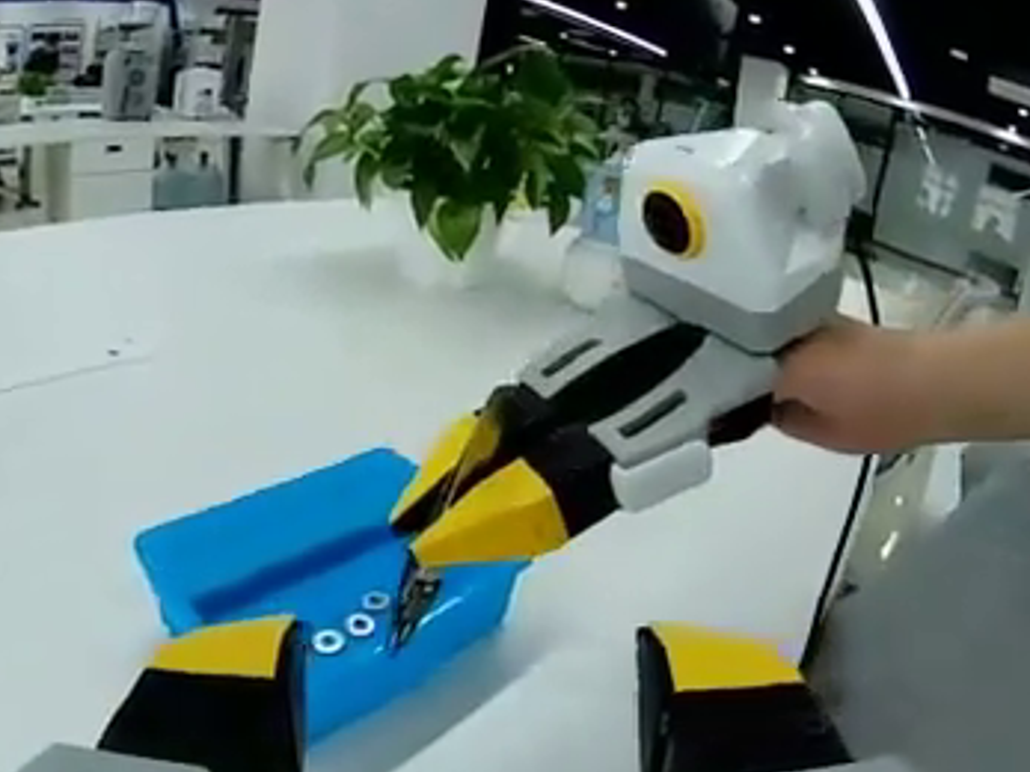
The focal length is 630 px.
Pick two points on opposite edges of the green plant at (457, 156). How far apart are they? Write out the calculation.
Real size: about 32.4 cm
Edge pixels: (355, 186), (589, 119)
Size in the image = sqrt((589 - 355)^2 + (186 - 119)^2) = 243 px
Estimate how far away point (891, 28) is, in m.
3.660
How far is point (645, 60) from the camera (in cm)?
467.3
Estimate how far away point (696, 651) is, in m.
0.090
